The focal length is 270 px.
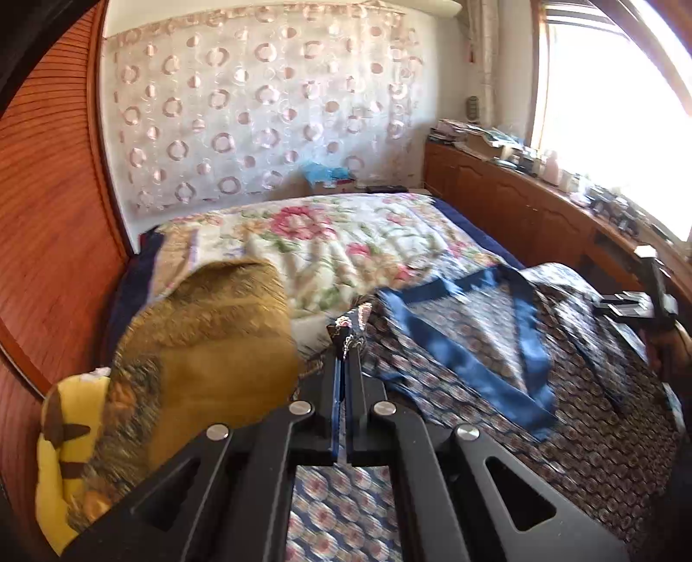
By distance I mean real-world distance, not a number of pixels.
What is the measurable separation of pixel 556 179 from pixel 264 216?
168.8 centimetres

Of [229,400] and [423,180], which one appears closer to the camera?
[229,400]

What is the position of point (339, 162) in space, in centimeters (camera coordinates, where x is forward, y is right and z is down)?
(183.0, -3.1, -92.7)

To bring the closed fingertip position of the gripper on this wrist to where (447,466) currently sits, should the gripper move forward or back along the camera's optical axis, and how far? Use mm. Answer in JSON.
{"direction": "back", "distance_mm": 71}

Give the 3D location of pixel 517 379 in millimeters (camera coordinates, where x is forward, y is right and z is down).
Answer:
(217, 177, 94)

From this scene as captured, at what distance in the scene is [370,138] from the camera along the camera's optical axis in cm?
177.0

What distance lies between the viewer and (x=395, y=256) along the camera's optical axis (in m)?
0.883

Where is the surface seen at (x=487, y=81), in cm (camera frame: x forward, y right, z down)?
(133.9, 109.8, -157.6)

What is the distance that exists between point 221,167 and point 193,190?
263 mm

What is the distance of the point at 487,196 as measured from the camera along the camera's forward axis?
4.894ft

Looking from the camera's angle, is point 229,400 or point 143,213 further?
point 143,213

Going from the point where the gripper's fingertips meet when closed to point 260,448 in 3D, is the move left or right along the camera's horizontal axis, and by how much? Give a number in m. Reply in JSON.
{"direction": "left", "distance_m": 0.022}

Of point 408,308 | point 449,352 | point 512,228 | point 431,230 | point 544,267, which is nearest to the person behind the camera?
point 449,352

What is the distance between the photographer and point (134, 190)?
1.378 metres

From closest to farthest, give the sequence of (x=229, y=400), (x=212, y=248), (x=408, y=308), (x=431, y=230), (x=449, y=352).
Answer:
(x=229, y=400) < (x=449, y=352) < (x=408, y=308) < (x=212, y=248) < (x=431, y=230)

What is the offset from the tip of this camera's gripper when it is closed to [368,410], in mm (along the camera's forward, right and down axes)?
(-50, 8, 5)

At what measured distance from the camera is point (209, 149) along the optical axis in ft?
4.752

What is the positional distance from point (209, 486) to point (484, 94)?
2.345 metres

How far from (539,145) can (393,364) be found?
208.9cm

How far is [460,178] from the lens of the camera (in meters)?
1.695

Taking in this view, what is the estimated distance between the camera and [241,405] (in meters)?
0.154

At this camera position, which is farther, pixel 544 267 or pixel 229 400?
pixel 544 267

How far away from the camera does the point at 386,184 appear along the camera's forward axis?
2038 millimetres

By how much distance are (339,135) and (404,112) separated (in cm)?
55.4

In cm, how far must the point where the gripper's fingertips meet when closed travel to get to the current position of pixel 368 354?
12.3

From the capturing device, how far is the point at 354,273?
785 millimetres

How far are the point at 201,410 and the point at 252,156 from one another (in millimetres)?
1829
